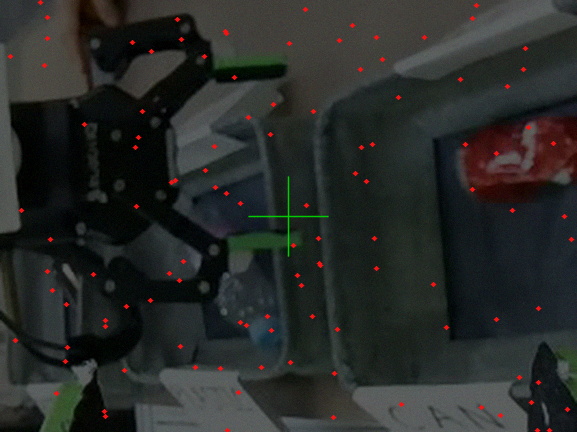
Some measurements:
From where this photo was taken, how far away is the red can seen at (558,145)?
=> About 482 mm.
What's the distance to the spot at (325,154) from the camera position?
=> Estimated at 582 mm.
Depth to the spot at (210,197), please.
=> It's about 840 mm away.
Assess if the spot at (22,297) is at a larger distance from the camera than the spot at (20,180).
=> Yes
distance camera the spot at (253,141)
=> Approximately 711 mm.
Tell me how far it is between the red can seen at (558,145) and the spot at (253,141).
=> Looks like 307 mm.
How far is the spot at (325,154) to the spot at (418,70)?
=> Around 102 mm.
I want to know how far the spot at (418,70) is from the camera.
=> Roughly 517 mm.
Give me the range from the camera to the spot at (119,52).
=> It's roughly 398 mm from the lens.
